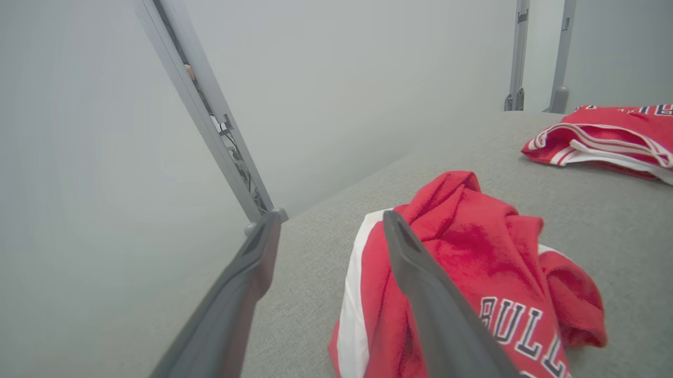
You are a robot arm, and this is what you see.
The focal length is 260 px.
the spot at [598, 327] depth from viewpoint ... 133 mm
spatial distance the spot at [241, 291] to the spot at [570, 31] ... 1185 mm
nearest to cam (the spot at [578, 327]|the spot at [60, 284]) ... the spot at [578, 327]
